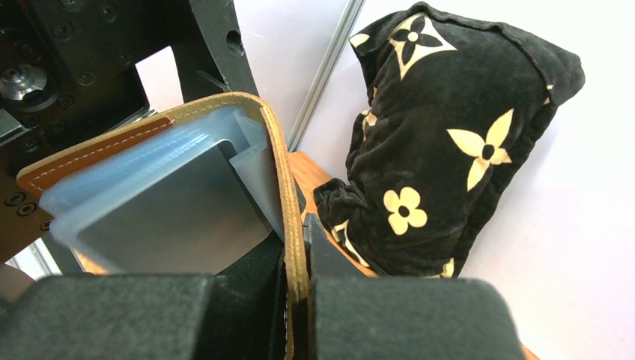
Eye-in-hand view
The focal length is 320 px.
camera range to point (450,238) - 70.9 cm.
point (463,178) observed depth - 64.0 cm.
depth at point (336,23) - 86.7 cm.
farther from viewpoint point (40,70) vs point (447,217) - Point (447,217).
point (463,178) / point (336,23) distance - 53.1 cm.
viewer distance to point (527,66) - 55.5 cm.
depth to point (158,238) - 10.9 cm.
